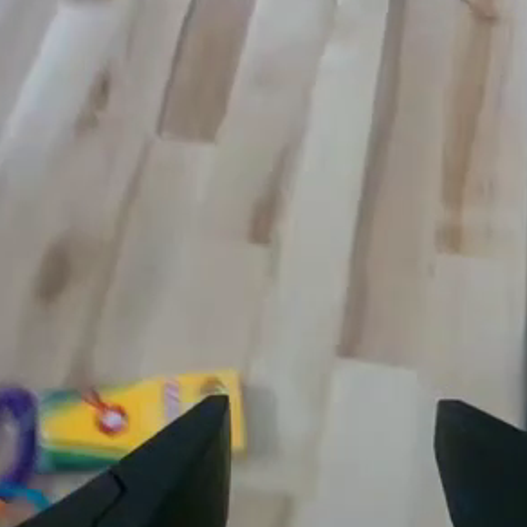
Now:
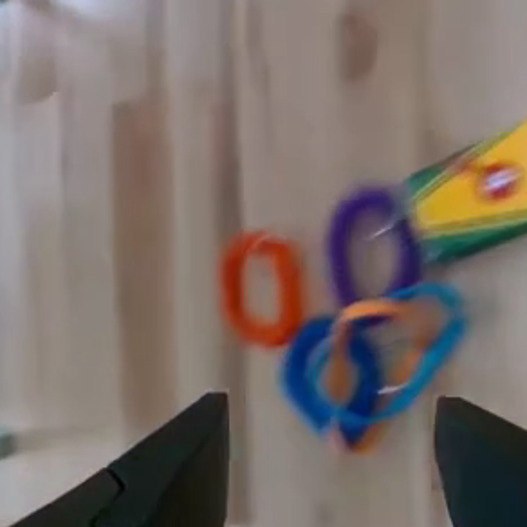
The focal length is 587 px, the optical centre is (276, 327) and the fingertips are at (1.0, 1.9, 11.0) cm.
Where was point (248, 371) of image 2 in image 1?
out of view
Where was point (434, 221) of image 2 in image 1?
[54, 435]
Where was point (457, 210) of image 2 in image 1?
[75, 432]
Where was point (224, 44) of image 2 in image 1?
out of view
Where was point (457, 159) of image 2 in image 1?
[92, 392]
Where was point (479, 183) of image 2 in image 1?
[99, 416]
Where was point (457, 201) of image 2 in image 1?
[78, 425]
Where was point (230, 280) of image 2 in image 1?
out of view
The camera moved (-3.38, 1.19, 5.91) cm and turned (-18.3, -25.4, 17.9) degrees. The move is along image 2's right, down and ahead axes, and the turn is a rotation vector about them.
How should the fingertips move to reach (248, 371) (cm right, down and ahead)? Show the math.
In image 1: out of view, so can't triangulate
Depth by eye ≈ 29.1 cm
Right of the camera = (x - centre x) × depth / focal length = (248 - 276) × 29.1 / 587 = -1.4 cm
Down from the camera = (y - centre y) × depth / focal length = (371 - 327) × 29.1 / 587 = 2.2 cm
Offset = (right, down, depth) - fingertips = (-1.4, 2.2, 29.1) - (1.0, 1.9, 11.0) = (-2.4, 0.3, 18.1) cm
Between the fingers? no
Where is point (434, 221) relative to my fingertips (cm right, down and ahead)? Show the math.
In image 1: (54, 435)
Lens distortion: small
Without the rotation = (54, 435) rotated by (18.3, 25.4, -17.9) degrees = (335, 264)
Shift in x = 335 - 434 = -99 px
Pixels from centre = 335 - 276 = 59 px
Depth = (focal length × move right - pixels from centre × move ahead) / shift = (587 × (-3.38) - 59 × 5.91) / (-99) = (-1984.06 - 348.69) / (-99) = -2332.75 / (-99) = 23.6 cm
Right of the camera = (x - centre x) × depth / focal length = (434 - 276) × 23.6 / 587 = 6.4 cm
Down from the camera = (y - centre y) × depth / focal length = (221 - 327) × 23.6 / 587 = -4.3 cm
Offset = (right, down, depth) - fingertips = (6.4, -4.3, 23.6) - (1.0, 1.9, 11.0) = (5.4, -6.2, 12.6) cm
Between the fingers? no
